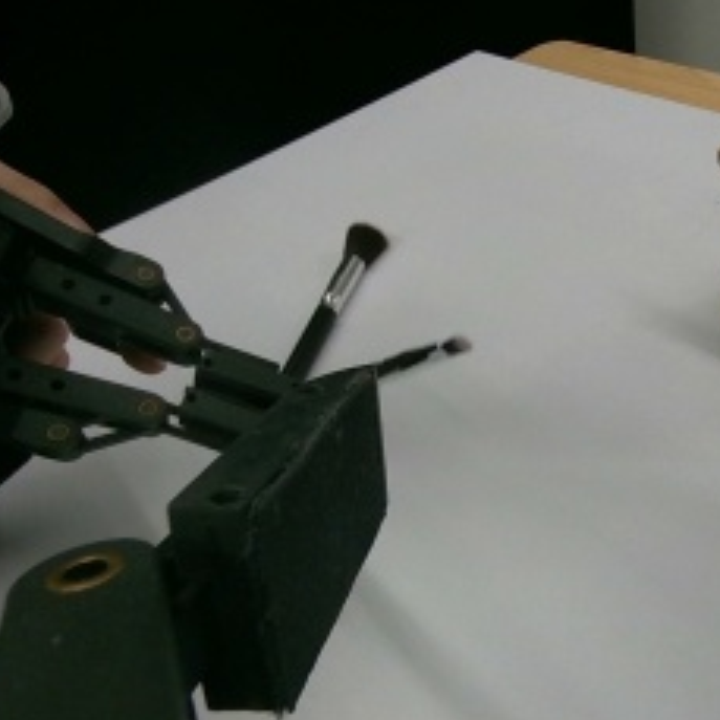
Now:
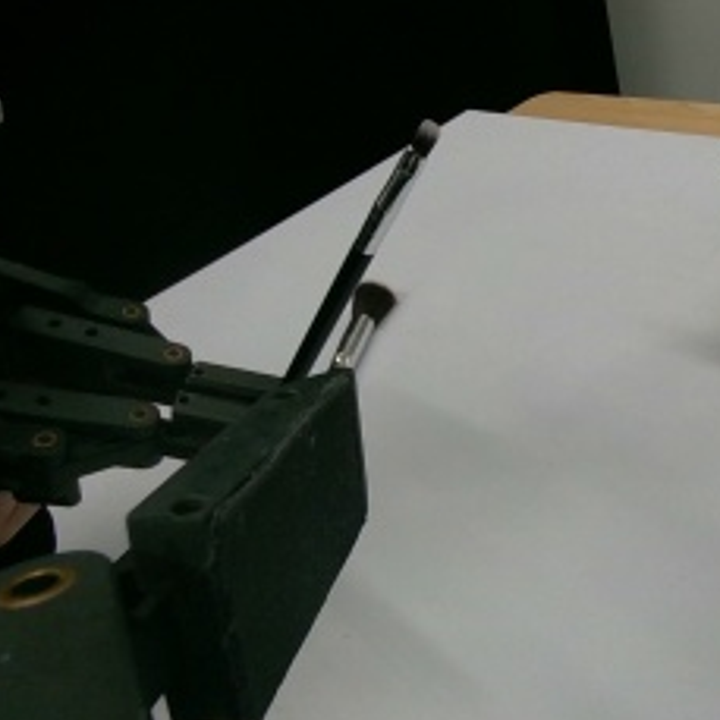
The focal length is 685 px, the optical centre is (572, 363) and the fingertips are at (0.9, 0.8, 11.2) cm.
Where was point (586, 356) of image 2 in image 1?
[565, 323]
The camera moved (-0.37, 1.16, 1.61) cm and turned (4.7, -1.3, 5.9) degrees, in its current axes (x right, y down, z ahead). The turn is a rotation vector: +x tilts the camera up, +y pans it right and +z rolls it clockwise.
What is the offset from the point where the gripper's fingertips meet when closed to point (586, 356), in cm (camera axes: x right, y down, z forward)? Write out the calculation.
In image 1: (565, 323)
Lens distortion: small
With the camera's turn undone = (565, 323) rotated by (-4.7, 1.3, -5.9) degrees = (579, 379)
Parallax in y = 379 - 356 = 23 px
Pixels from centre = 379 - 363 = 16 px
Depth = (focal length · move down - pixels from centre · move ahead) / parallax = (685 · 1.16 - 16 · 1.61) / 23 = (794.6 - 25.76) / 23 = 768.84 / 23 = 33.4 cm
Right of the camera = (x - centre x) · depth / focal length = (586 - 572) · 33.4 / 685 = 0.7 cm
Down from the camera = (y - centre y) · depth / focal length = (356 - 363) · 33.4 / 685 = -0.3 cm
From the fingertips = (right, down, depth) - fingertips = (0.7, -0.3, 33.4) - (0.9, 0.8, 11.2) = (-0.2, -1.1, 22.2) cm
Between the fingers? no
